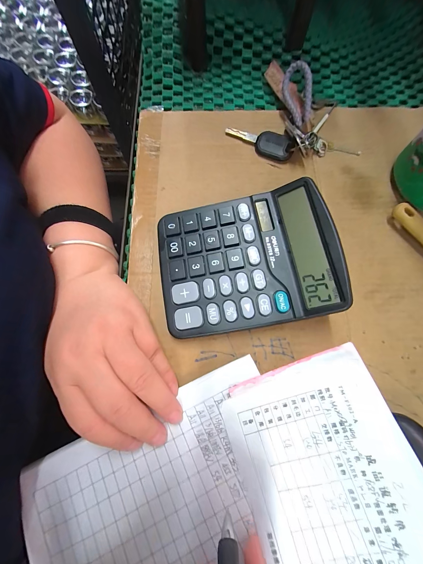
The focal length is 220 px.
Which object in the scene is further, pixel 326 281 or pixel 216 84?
pixel 216 84

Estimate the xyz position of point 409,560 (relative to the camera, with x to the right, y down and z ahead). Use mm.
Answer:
(115, 162, 129)

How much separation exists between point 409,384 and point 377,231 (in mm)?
143

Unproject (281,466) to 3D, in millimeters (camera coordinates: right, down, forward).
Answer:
(49, 129, 155)

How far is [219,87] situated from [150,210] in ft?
0.648

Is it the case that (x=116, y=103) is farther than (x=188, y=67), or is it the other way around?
(x=116, y=103)

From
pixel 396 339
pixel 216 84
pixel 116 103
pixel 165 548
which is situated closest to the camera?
pixel 165 548

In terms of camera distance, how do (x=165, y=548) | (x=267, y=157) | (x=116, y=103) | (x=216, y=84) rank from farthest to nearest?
(x=116, y=103) → (x=216, y=84) → (x=267, y=157) → (x=165, y=548)

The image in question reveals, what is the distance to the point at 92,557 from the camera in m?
0.146

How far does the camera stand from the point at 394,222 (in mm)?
226

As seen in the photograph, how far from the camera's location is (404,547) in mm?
130

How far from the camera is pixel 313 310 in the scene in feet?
0.552

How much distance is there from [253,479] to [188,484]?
47 millimetres

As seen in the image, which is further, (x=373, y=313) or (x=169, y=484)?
(x=373, y=313)

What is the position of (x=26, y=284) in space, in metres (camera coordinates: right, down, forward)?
(-0.123, 0.001, 0.147)

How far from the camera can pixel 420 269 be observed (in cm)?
21.3

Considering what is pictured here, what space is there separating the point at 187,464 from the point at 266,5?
19.53 inches

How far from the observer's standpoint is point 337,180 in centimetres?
23.7

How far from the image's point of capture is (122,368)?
14.2 centimetres

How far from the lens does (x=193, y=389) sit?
0.566 ft

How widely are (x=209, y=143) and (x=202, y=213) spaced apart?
105mm

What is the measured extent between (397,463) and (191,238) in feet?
0.700

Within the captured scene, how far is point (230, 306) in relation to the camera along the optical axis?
0.178 m
